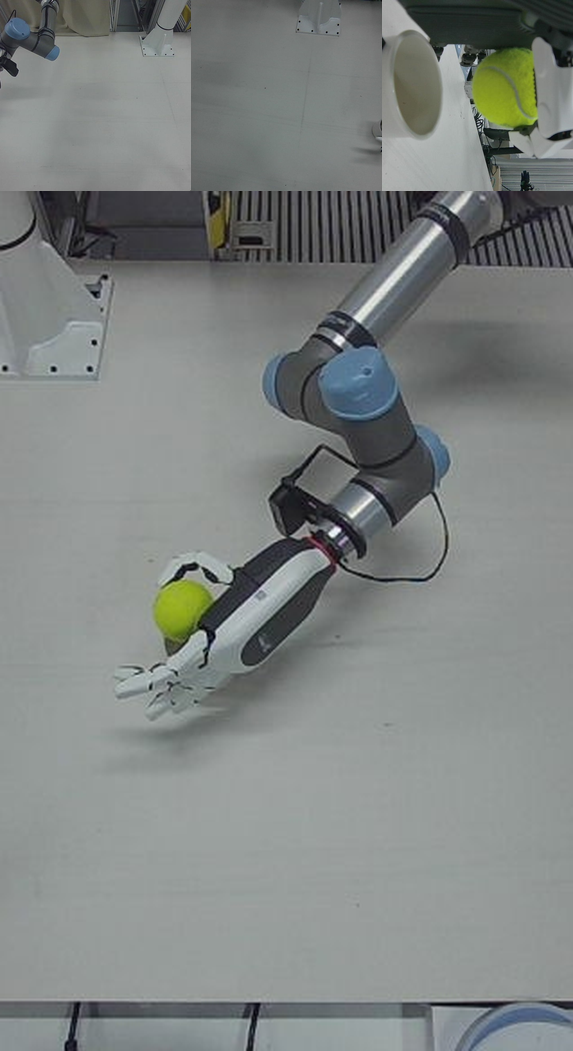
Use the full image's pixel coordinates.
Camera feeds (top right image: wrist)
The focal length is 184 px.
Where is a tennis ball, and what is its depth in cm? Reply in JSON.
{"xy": [505, 87], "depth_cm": 10.5}
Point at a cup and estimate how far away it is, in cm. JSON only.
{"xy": [406, 86], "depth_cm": 20.0}
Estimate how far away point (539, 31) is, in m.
0.074
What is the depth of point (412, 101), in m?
0.201
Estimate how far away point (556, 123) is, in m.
0.081
